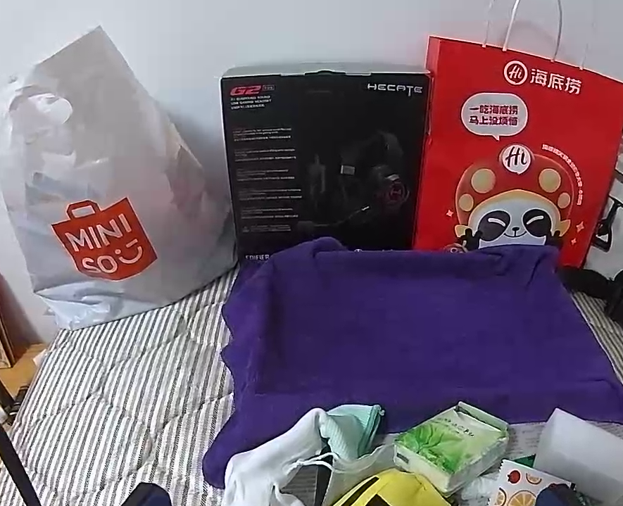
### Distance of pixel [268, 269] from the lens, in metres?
approx. 0.46 m

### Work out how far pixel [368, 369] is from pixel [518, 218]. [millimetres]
approx. 254 mm

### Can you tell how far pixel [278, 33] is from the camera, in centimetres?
approx. 46 cm

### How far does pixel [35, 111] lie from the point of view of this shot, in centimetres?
approx. 29 cm

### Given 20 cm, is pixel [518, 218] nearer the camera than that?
no

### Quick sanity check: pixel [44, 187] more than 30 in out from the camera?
no

